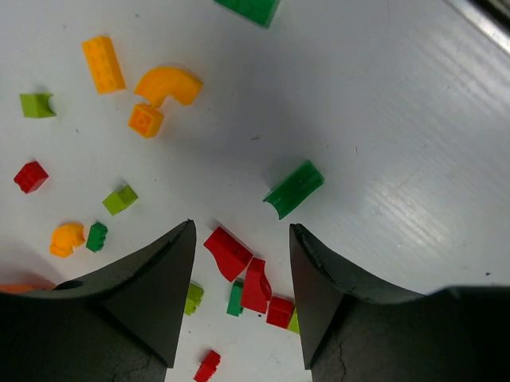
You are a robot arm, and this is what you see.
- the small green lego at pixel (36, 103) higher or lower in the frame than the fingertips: higher
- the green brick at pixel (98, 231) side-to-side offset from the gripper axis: left by 4.7 in
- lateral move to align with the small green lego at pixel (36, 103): left by 5.7 in
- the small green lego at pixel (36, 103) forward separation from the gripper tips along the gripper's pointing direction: 3.9 in
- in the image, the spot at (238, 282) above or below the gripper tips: below
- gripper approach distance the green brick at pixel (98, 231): 2.0 in
